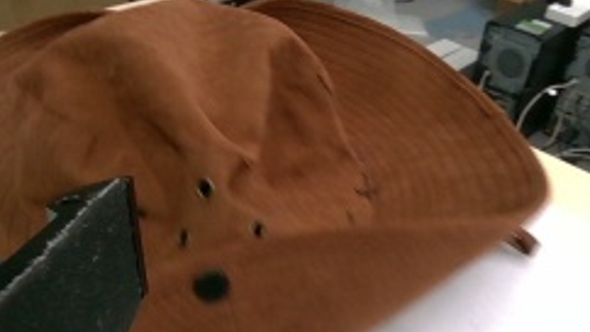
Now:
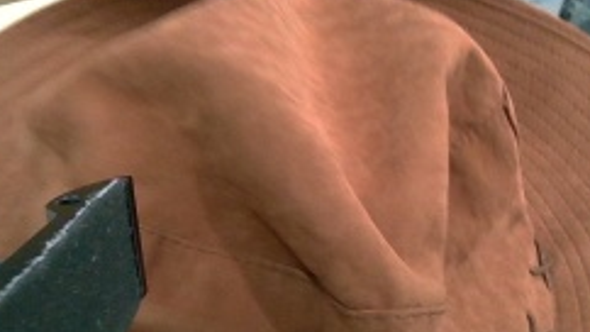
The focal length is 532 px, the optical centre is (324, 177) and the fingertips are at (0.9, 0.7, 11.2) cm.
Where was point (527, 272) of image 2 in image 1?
[353, 190]
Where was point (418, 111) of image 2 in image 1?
[248, 69]
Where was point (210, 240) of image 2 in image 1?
[124, 139]
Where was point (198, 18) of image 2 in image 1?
[115, 17]
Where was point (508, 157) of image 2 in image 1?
[326, 108]
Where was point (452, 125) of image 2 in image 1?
[277, 82]
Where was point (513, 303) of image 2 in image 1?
[337, 206]
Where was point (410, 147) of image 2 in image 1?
[242, 88]
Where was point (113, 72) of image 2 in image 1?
[67, 47]
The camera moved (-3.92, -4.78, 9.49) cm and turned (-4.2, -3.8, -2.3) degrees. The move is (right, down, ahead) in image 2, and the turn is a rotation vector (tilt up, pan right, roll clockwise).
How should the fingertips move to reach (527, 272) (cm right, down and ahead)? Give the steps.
In image 1: (353, 190)
Lens distortion: small
With the camera's turn undone = (353, 190) rotated by (4.2, 3.8, 2.3) degrees = (389, 153)
Parallax in x = 389 − 527 = -138 px
Pixels from centre = 389 − 324 = 65 px
Depth = (focal length × move right − pixels from centre × move ahead) / parallax = (532 × (-3.92) − 65 × 9.49) / (-138) = (-2085.44 − 616.85) / (-138) = -2702.29 / (-138) = 19.6 cm
Right of the camera = (x − centre x) × depth / focal length = (527 − 324) × 19.6 / 532 = 7.5 cm
Down from the camera = (y − centre y) × depth / focal length = (272 − 177) × 19.6 / 532 = 3.5 cm
Offset = (right, down, depth) − fingertips = (7.5, 3.5, 19.6) − (0.9, 0.7, 11.2) = (6.6, 2.8, 8.4) cm
Would closing now pinch that exact spot? no
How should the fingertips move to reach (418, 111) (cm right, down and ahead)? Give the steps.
In image 1: (248, 69)
Lens distortion: small
With the camera's turn undone = (248, 69) rotated by (4.2, 3.8, 2.3) degrees = (288, 26)
Parallax in x = 288 − 418 = -130 px
Pixels from centre = 288 − 324 = -36 px
Depth = (focal length × move right − pixels from centre × move ahead) / parallax = (532 × (-3.92) − (-36) × 9.49) / (-130) = (-2085.44 − (-341.64)) / (-130) = -1743.8 / (-130) = 13.4 cm
Right of the camera = (x − centre x) × depth / focal length = (418 − 324) × 13.4 / 532 = 2.4 cm
Down from the camera = (y − centre y) × depth / focal length = (111 − 177) × 13.4 / 532 = -1.7 cm
Offset = (right, down, depth) − fingertips = (2.4, -1.7, 13.4) − (0.9, 0.7, 11.2) = (1.5, -2.4, 2.2) cm
Would closing now pinch that exact spot? no
